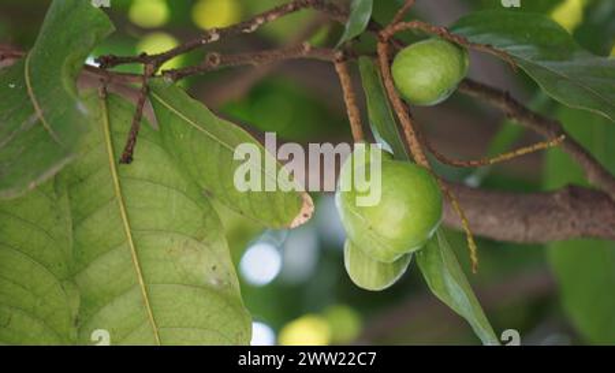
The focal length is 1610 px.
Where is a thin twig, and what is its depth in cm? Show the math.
Location: (416, 138)
Edge pixels: (380, 34), (476, 269)
Size in the image = √((476 - 380)² + (269 - 34)²) = 254 px
Actual size ≈ 10.1 cm
Depth = focal length × actual size / size in the image = 1610 × 10.1 / 254 = 64.0 cm
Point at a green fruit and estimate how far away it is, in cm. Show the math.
Location: (392, 209)
Edge pixels: (340, 217), (442, 201)
Size in the image = √((442 - 340)² + (217 - 201)²) = 103 px
Actual size ≈ 3.9 cm
Depth = focal length × actual size / size in the image = 1610 × 3.9 / 103 = 61.0 cm
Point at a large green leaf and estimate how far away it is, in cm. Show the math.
Location: (438, 247)
Edge pixels: (361, 62), (487, 343)
Size in the image = √((487 - 361)² + (343 - 62)²) = 308 px
Actual size ≈ 12.0 cm
Depth = focal length × actual size / size in the image = 1610 × 12.0 / 308 = 62.7 cm
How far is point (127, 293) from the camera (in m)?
0.670
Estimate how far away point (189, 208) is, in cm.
67.3
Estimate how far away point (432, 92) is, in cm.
65.8
